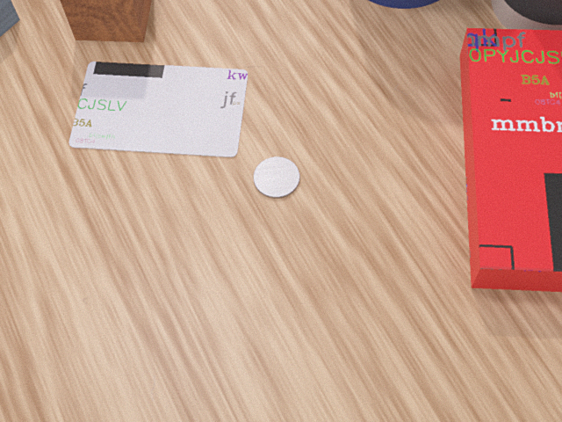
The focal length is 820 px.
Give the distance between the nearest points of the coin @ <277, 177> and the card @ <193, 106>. ~0.013 metres
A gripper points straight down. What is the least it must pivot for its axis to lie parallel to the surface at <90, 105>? ~90 deg
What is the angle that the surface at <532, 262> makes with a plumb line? ~90 deg
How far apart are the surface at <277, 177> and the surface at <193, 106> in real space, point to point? ~0.061 metres
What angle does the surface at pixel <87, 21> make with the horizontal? ~90 deg
